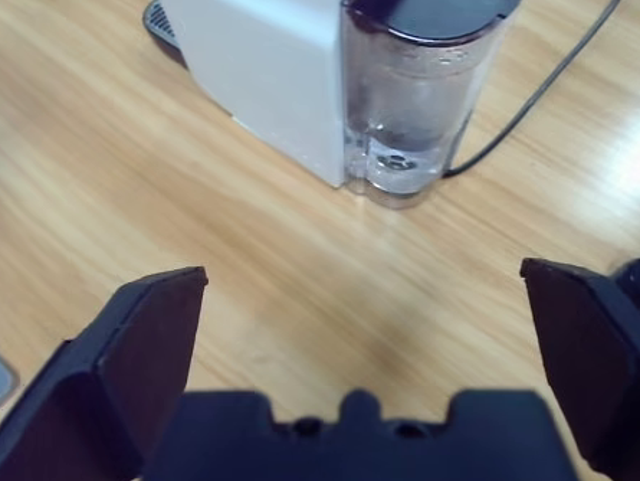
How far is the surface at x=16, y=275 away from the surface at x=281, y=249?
0.215 m
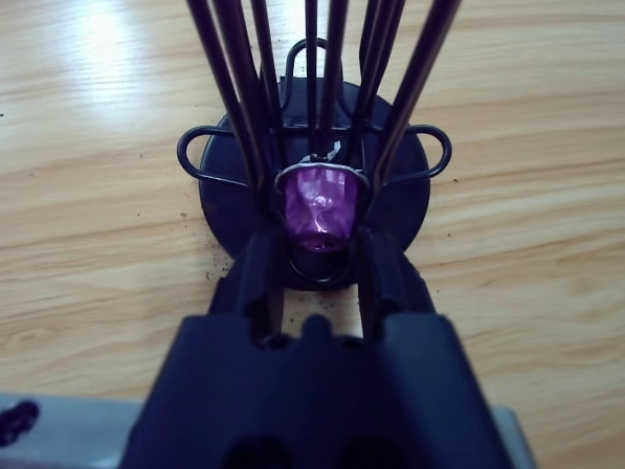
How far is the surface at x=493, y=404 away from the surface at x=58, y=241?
0.211 m
